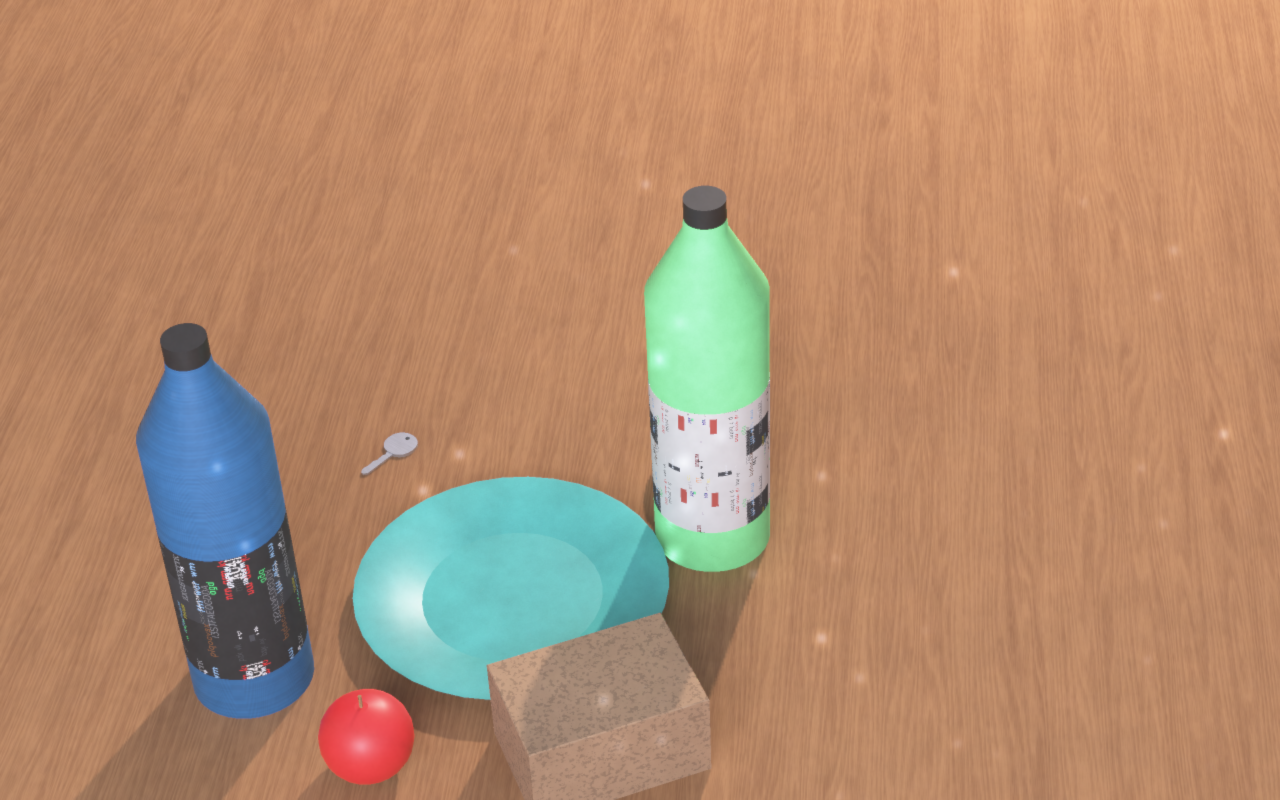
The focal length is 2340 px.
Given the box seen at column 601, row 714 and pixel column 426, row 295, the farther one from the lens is pixel column 426, row 295.
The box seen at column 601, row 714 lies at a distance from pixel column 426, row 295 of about 0.6 metres.
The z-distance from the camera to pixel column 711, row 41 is 2.3 metres.
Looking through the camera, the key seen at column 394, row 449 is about 1.9 metres away.
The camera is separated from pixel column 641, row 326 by 2.0 metres.
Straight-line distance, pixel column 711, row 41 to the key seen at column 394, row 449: 0.7 metres.
